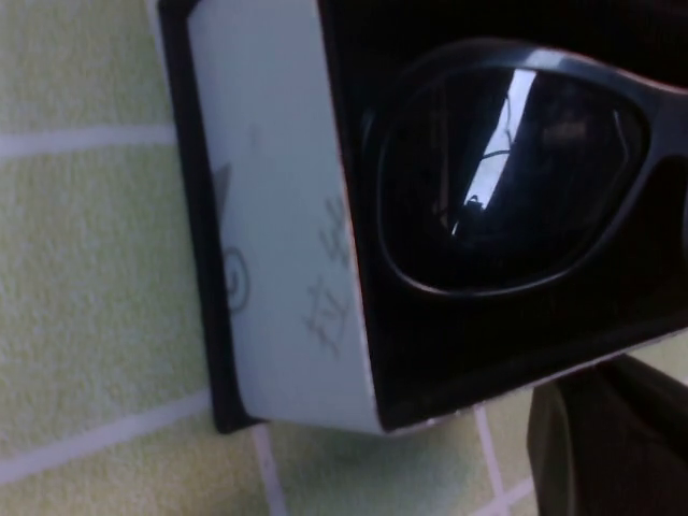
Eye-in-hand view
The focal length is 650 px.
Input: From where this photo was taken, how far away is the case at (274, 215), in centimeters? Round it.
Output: Looking through the camera, the case at (274, 215) is about 9 centimeters away.
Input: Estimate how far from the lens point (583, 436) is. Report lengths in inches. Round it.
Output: Relative to the camera, point (583, 436) sits at a depth of 3 inches.
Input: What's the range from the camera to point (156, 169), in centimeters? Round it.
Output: Seen from the camera, point (156, 169) lies at a depth of 11 centimeters.
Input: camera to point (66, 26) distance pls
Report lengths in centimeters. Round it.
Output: The z-distance from the camera to point (66, 26) is 11 centimeters.
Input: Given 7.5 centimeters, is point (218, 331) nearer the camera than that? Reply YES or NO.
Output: NO.
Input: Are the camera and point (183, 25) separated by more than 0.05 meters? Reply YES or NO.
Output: YES.
